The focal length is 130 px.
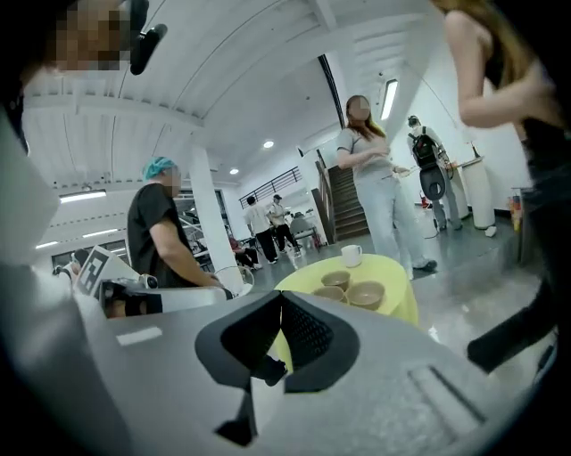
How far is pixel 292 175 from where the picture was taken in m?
6.354

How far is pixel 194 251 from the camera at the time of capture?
68.39 inches

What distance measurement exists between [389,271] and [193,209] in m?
2.238

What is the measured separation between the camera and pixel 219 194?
22.140 feet

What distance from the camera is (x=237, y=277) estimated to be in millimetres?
1780

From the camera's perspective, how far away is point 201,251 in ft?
6.014

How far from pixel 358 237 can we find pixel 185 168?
11.682 feet

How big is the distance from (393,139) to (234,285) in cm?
485.4

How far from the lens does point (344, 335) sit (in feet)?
0.160

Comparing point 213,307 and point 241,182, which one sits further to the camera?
point 241,182

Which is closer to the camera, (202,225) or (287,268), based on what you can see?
(202,225)

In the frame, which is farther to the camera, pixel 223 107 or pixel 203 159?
pixel 203 159

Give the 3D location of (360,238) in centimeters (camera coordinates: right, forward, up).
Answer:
(154.7, 242.4, -24.3)

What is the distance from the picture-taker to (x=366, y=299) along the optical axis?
1.040 ft

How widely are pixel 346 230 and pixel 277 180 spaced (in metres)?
4.816

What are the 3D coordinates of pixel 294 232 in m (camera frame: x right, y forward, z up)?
(0.247, 2.604, -0.119)

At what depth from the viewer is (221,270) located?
168.8 centimetres

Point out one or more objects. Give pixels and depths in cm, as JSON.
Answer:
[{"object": "bowls", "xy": [365, 294], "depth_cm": 33.8}]
